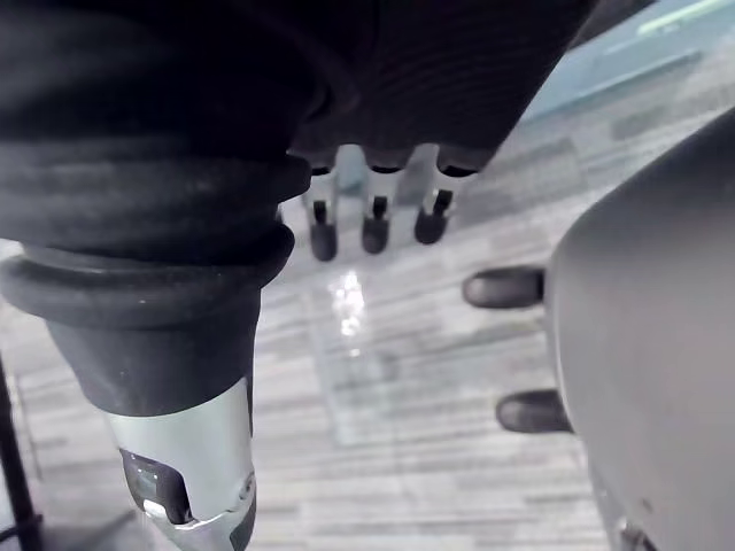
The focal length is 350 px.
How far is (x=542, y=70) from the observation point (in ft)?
0.223

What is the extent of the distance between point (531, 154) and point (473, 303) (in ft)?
0.817

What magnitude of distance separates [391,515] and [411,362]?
0.999 ft

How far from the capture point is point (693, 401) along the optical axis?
109 millimetres

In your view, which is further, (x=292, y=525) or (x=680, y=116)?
(x=292, y=525)

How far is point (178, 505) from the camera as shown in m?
0.089

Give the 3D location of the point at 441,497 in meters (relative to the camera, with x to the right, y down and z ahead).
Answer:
(0.149, 0.375, 0.623)

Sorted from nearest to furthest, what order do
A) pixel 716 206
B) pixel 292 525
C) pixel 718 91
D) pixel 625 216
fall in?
pixel 716 206 → pixel 625 216 → pixel 718 91 → pixel 292 525

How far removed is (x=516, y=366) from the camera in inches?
22.22

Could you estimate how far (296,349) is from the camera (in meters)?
0.698

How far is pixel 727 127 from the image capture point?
0.107m

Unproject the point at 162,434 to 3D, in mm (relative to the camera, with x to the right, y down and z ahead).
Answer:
(-42, 31, 75)

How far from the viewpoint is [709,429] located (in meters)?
0.105

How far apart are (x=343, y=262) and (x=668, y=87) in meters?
0.547

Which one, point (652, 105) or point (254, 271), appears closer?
point (254, 271)

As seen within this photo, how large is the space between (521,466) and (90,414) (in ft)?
3.346

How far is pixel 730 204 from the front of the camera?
3.83 inches

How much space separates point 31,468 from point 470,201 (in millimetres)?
1384

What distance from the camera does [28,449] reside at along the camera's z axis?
0.990 meters

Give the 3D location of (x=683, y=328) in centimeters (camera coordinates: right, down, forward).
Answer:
(10.4, 1.3, 11.0)

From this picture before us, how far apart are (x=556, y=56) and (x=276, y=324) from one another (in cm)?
68.7

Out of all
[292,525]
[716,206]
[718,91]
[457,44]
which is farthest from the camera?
[292,525]

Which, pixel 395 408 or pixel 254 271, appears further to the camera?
pixel 395 408
